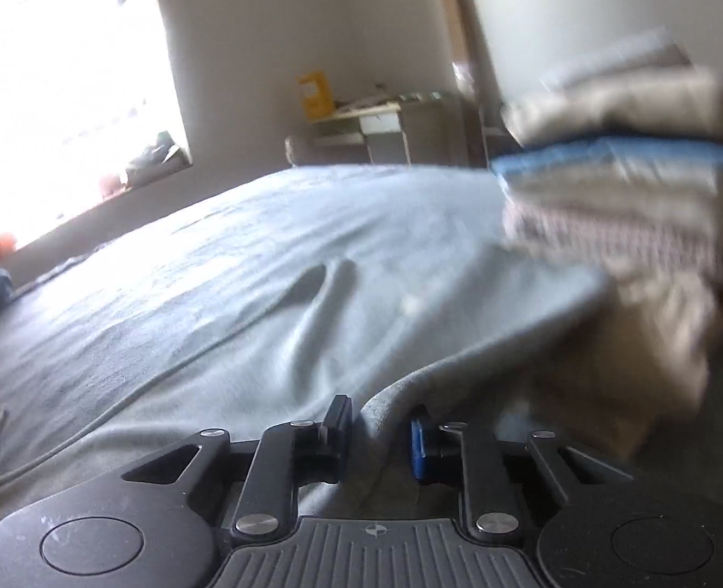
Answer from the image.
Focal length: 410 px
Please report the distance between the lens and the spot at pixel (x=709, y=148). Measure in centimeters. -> 25.3 centimeters.
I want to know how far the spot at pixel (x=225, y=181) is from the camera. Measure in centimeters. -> Maybe 208.6 centimeters.
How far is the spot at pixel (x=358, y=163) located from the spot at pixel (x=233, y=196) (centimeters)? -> Around 90.4 centimeters.
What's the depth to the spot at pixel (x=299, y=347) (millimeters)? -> Looks like 385 millimeters.
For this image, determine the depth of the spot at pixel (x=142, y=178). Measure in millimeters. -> About 1931 millimeters.
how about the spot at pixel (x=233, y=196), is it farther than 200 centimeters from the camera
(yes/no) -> no
